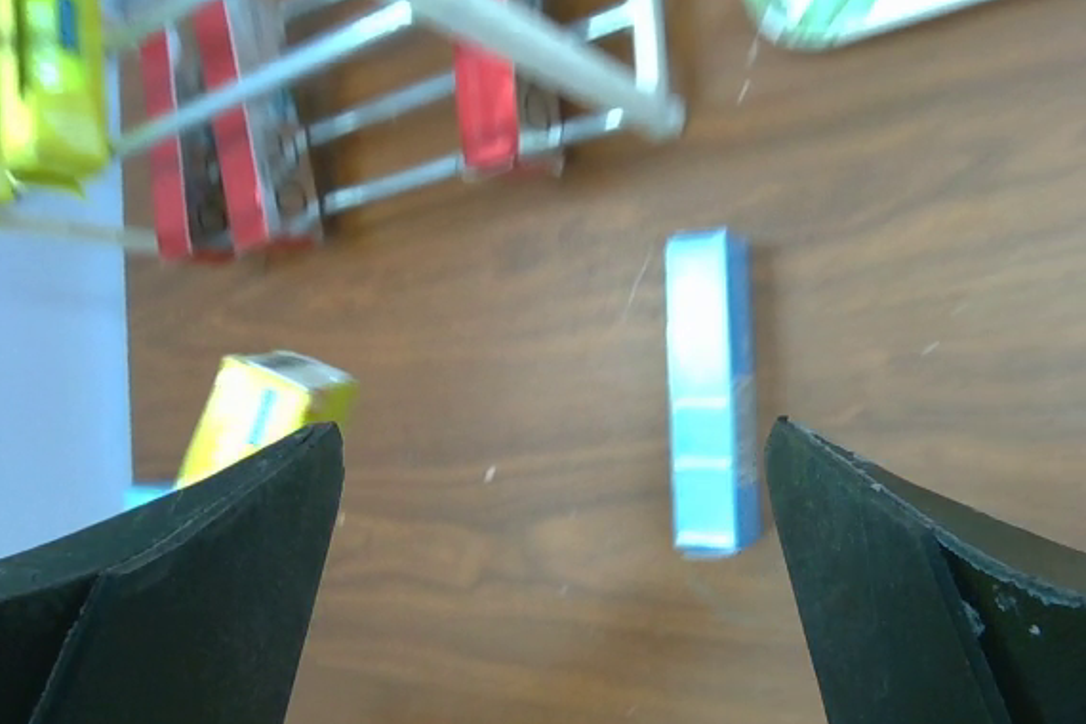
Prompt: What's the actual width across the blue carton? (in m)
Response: 0.045 metres.

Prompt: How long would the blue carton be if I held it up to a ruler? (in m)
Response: 0.161 metres.

